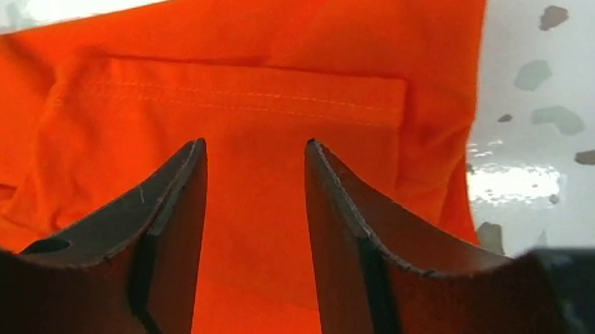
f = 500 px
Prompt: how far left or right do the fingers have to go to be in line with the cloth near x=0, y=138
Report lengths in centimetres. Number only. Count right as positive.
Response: -12.3

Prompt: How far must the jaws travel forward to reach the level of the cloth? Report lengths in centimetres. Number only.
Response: 5.5

